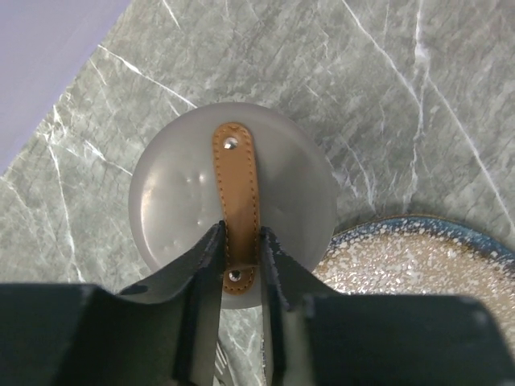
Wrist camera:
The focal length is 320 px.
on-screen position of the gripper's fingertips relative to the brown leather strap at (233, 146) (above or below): Below.
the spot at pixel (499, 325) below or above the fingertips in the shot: Below.
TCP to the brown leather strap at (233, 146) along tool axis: 2.8 cm.
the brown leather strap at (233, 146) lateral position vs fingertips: Left by 0.5 cm.
